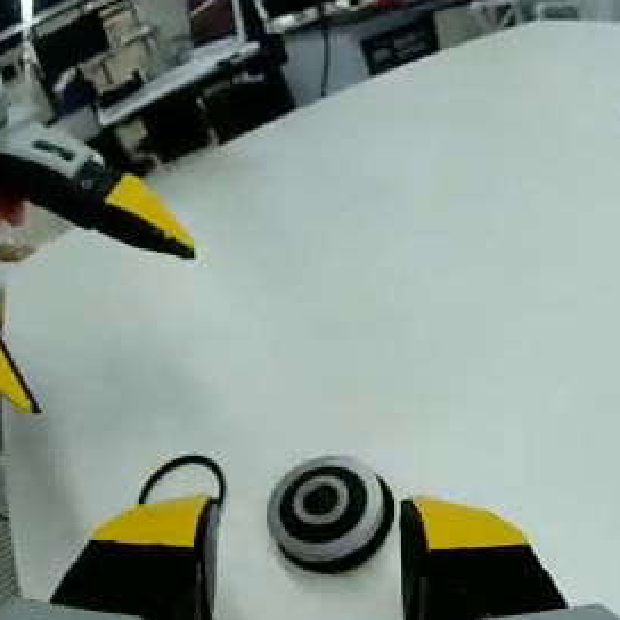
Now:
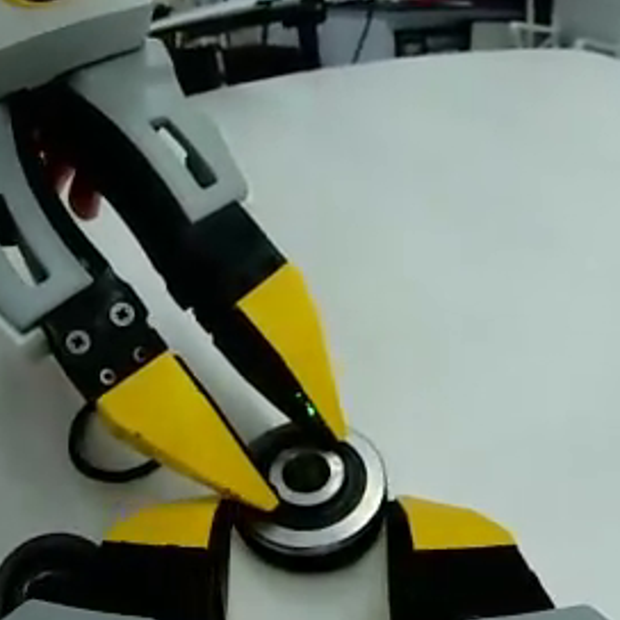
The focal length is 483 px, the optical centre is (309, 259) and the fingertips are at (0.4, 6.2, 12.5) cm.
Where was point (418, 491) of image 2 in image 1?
[431, 491]
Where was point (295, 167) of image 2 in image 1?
[284, 214]
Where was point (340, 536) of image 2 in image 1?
[354, 543]
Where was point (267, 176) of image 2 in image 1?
[261, 230]
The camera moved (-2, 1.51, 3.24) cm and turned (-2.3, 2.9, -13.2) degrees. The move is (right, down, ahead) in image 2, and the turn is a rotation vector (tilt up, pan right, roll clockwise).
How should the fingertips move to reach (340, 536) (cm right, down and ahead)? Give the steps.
Match in image 1: (354, 543)
Lens distortion: too large to triangulate
Depth ≈ 10.6 cm
Right of the camera ≈ 0.8 cm
Down from the camera ≈ 6.9 cm
From the fingertips = (right, down, depth) − fingertips = (0.8, 6.9, 10.6) − (0.4, 6.2, 12.5) = (0.4, 0.7, -1.9) cm
If I closed now, would that point be between the fingertips? yes
